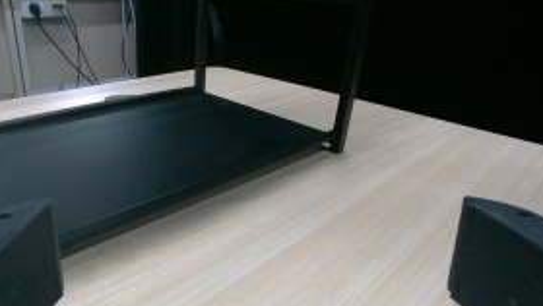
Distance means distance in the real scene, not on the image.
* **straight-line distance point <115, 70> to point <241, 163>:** 1.721 m
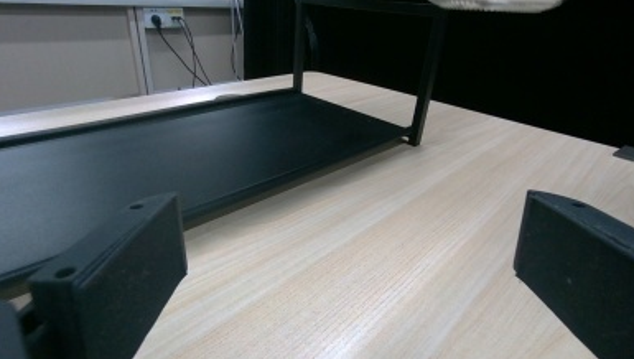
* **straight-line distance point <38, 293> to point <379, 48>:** 1.051 m
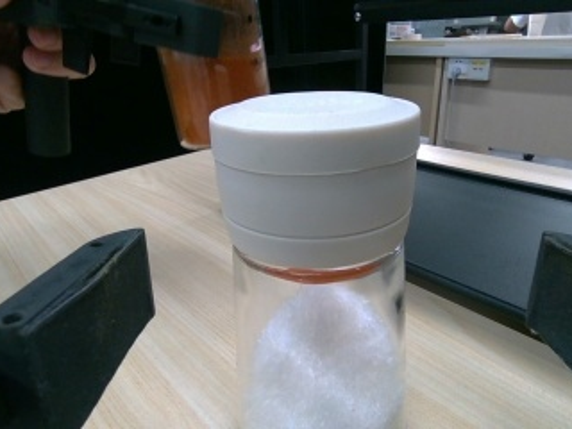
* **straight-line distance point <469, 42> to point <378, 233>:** 1.711 m
